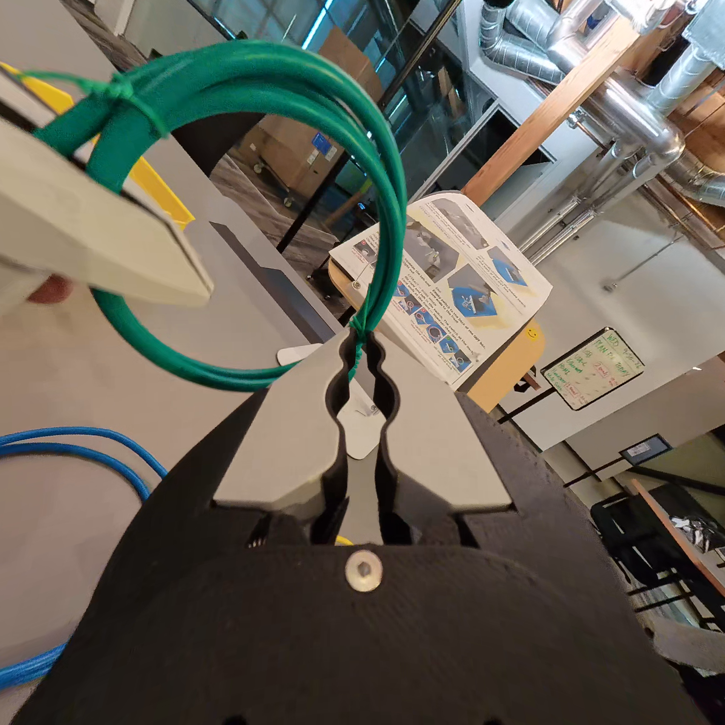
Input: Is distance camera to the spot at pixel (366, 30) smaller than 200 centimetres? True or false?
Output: false
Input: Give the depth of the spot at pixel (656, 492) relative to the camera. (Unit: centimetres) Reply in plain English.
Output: Its depth is about 242 centimetres.
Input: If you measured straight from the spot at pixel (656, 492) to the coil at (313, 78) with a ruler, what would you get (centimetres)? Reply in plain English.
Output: ~350 centimetres
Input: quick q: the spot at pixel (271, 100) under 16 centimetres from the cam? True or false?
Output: true
